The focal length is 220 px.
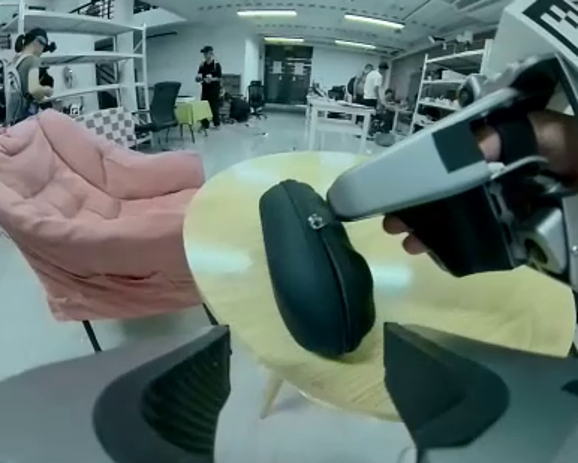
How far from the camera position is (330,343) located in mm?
128

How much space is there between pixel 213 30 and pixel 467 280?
7.006 m

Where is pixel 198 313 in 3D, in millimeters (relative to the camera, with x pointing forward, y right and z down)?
(995, -420, 382)

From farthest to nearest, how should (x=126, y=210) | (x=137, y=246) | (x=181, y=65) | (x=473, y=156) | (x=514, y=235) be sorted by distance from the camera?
(x=181, y=65) → (x=126, y=210) → (x=137, y=246) → (x=514, y=235) → (x=473, y=156)

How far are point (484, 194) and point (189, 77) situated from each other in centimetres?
691.9

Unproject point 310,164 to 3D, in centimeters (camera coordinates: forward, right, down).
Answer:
(48.5, 4.7, -15.0)

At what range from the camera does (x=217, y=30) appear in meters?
4.447

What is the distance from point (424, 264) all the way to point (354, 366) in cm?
15.1

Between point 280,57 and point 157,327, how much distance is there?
246.31 inches

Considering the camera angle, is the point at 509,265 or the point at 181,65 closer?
the point at 509,265

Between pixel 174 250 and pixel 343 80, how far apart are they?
19.656ft

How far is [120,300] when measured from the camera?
0.602 meters

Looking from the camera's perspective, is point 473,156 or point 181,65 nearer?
point 473,156

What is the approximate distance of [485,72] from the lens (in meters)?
1.903

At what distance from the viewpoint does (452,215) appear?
0.364 ft

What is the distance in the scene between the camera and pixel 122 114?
1641 millimetres

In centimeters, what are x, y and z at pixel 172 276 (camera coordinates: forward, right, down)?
(61.3, -33.2, 13.0)

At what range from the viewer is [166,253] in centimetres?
54.1

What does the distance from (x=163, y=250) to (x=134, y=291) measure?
204 millimetres

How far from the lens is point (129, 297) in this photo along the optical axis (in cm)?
60.6

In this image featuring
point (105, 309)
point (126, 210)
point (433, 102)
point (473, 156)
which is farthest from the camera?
point (433, 102)

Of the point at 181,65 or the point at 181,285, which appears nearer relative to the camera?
the point at 181,285

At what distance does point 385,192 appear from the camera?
0.099 metres
